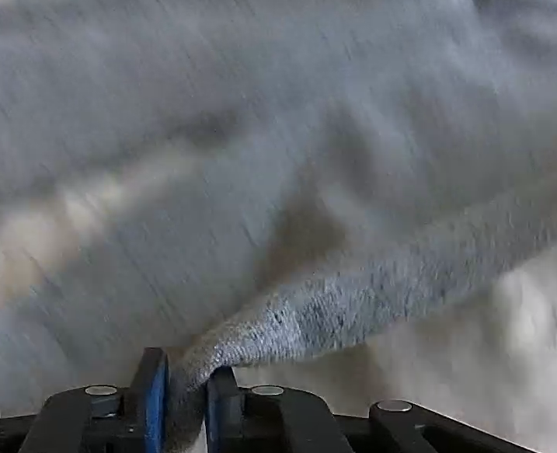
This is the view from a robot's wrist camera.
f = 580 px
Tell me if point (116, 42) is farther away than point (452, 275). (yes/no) yes
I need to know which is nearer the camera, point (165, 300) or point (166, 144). point (165, 300)
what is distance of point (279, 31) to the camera approximately 310mm
